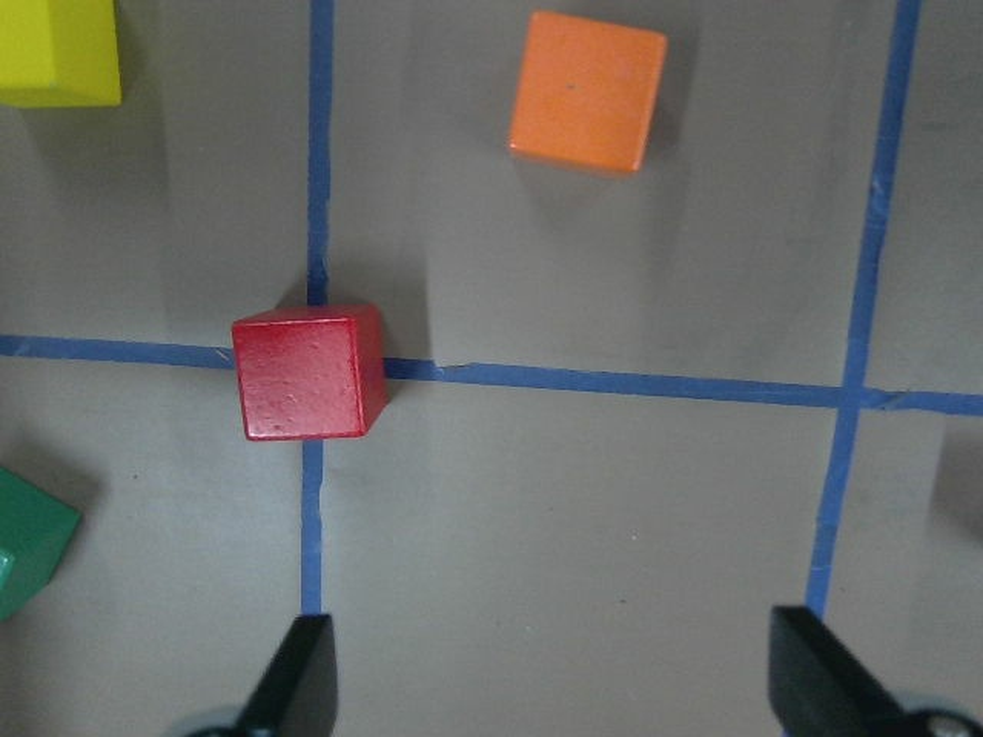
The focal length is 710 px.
Question: Suppose a camera move to centre the red block seen at <309, 361> is too small. Which side of centre will the red block seen at <309, 361> still be on, left or right?
Answer: left

Question: If this photo were printed on thin paper and viewed from the printed side, on which side would the yellow cube seen at <59, 62> be: left or right?
Answer: left

Question: Treating the image as a 2D array with row 0 at the bottom, is the red block seen at <309, 361> in a lower-numbered row than the yellow cube seen at <59, 62>?
Answer: yes

Question: If the image were spun half a turn in its own plane, would the green cube seen at <39, 522> lie to the left or right of the red block seen at <309, 361>?
Answer: right

Question: Once the photo is flipped left to right, which side of the frame holds the yellow cube seen at <59, 62>, right or left?
Answer: right

Question: To blur out the green cube seen at <39, 522> for privacy, which half of the image can stay sharp, right or left?
Answer: right

